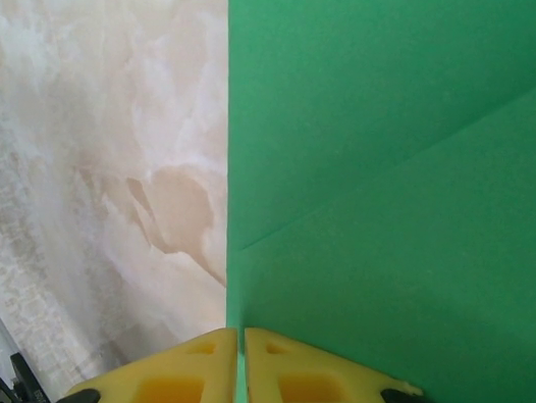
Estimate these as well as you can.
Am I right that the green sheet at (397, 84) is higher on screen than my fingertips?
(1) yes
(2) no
1

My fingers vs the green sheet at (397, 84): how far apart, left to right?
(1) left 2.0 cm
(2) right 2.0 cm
2

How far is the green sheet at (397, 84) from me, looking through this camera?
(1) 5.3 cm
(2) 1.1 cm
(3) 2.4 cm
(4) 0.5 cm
1

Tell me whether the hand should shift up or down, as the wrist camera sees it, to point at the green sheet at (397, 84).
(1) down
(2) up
2

